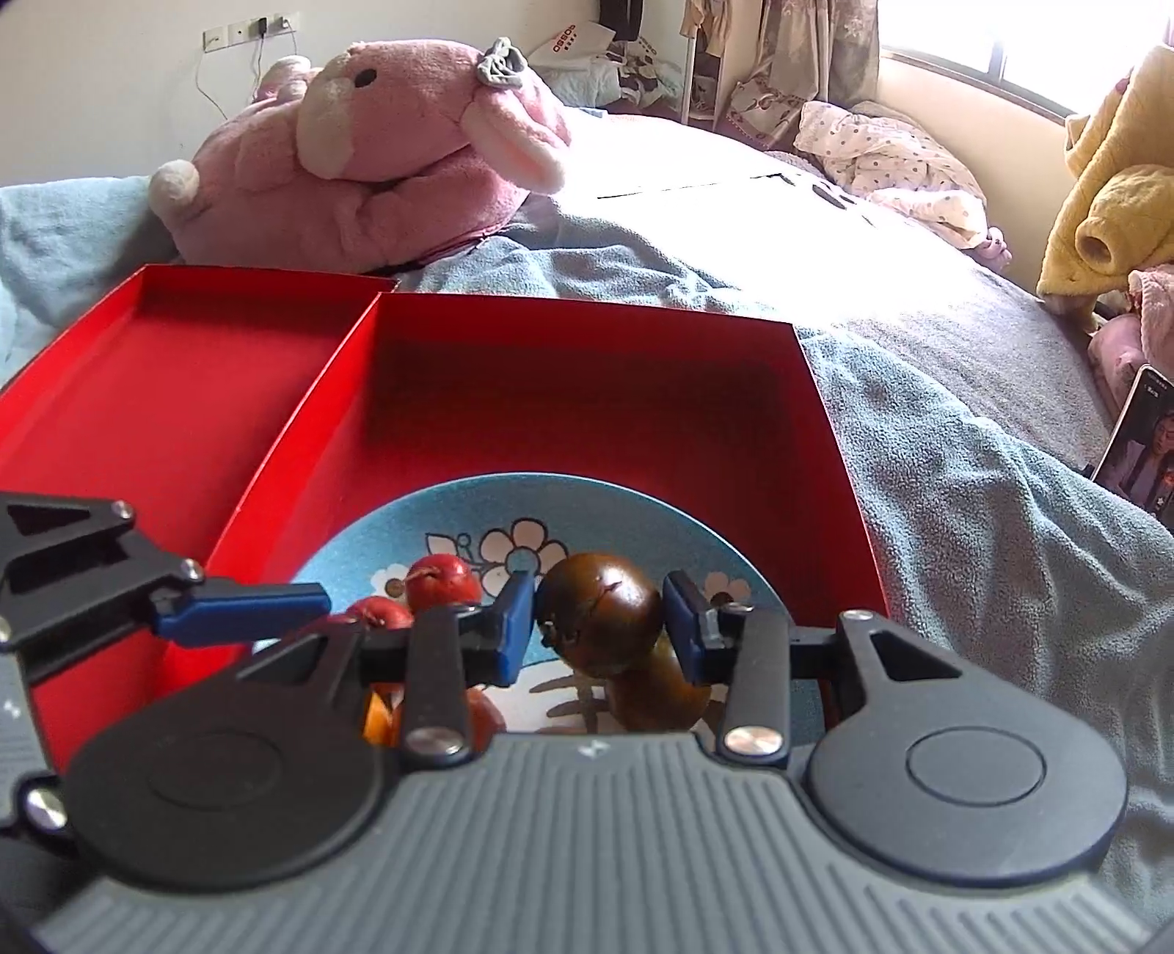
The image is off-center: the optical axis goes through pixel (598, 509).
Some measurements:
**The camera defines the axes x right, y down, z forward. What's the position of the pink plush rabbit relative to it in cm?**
(-17.0, -24.3, 35.8)

